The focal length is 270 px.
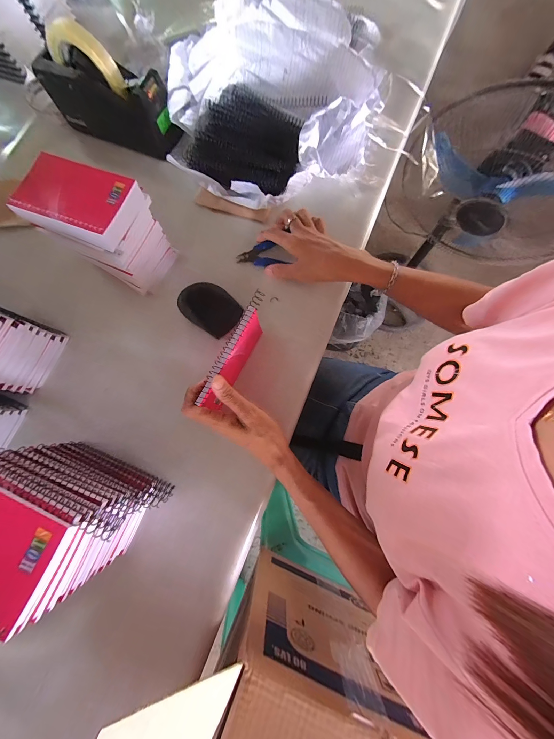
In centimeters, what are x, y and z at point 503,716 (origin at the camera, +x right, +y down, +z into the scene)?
(11.6, 17.7, 14.0)

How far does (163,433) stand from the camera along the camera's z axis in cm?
37.0

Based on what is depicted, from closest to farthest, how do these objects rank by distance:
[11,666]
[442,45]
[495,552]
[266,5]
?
[495,552] < [11,666] < [266,5] < [442,45]

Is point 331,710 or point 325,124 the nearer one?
point 331,710

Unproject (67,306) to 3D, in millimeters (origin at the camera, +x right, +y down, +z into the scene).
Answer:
(-331, -100, 432)

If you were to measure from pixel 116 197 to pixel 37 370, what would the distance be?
25.5 cm

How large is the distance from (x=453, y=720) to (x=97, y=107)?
0.777m

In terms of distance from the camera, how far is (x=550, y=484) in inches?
6.06

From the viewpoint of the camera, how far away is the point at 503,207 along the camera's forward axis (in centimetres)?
54.9

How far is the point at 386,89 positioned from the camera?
486 millimetres

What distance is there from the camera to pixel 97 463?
0.333 meters

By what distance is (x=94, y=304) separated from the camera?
17.17 inches

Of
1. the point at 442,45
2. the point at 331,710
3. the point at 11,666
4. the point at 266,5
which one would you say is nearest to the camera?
the point at 331,710

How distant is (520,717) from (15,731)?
0.477 metres

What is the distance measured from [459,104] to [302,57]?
0.962 ft

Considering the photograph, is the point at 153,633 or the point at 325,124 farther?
the point at 325,124

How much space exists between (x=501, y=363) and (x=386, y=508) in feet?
0.517

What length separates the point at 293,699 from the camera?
27.2 cm

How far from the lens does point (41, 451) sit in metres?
0.300

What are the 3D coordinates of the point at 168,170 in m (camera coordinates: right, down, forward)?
(-0.183, -0.335, 0.459)

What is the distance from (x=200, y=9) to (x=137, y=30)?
1.090ft

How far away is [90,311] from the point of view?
43.4 cm

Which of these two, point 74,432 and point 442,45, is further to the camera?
point 442,45
